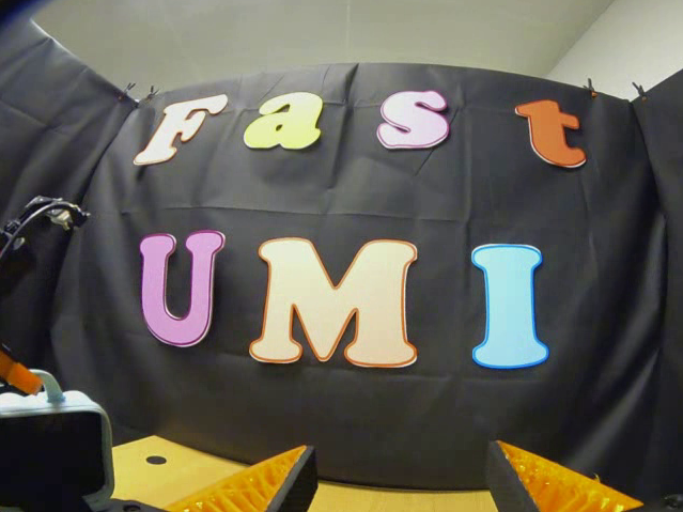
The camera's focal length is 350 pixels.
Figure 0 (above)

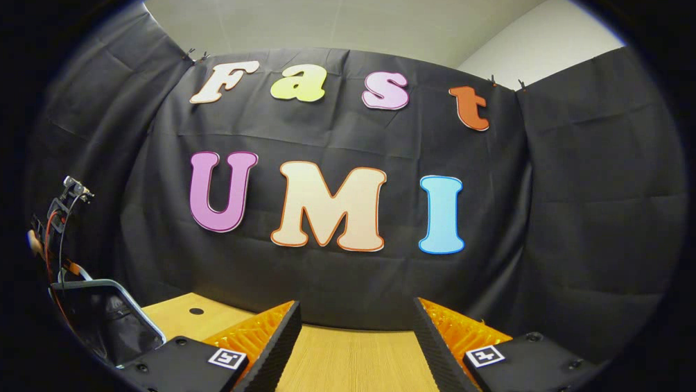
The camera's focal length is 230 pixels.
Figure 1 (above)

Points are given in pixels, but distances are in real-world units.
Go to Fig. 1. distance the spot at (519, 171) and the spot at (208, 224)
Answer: 1.277 metres
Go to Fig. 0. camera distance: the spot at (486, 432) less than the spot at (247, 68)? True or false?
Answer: true
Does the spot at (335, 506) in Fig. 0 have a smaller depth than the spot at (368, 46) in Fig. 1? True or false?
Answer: true
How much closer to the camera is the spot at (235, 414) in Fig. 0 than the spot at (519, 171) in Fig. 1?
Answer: 0.118 metres
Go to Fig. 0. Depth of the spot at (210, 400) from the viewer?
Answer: 0.688 metres
